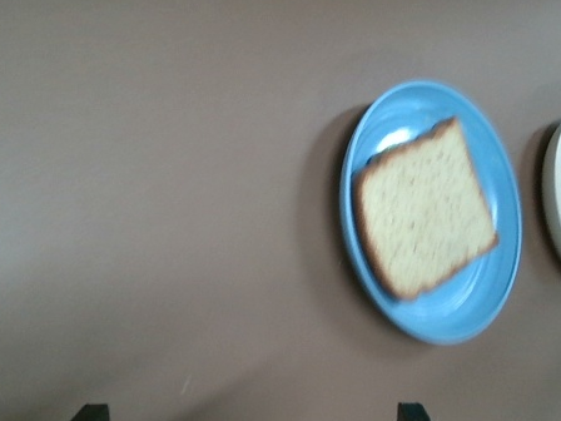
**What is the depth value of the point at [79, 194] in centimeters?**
26.2cm

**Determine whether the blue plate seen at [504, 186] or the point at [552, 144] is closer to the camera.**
the blue plate seen at [504, 186]

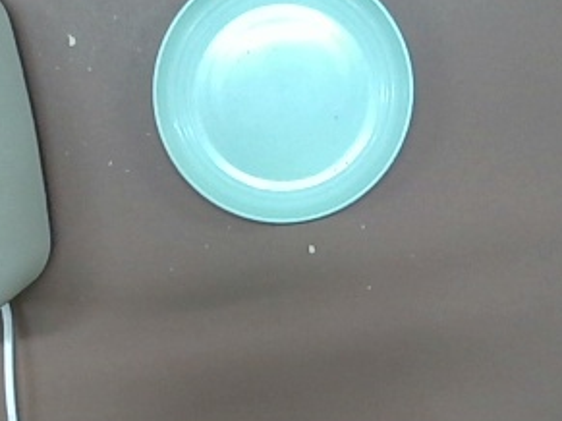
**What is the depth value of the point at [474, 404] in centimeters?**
64.7cm

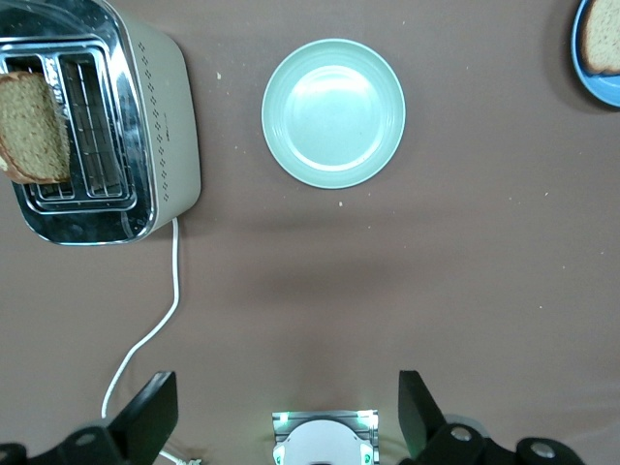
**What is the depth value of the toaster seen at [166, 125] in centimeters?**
43.2cm

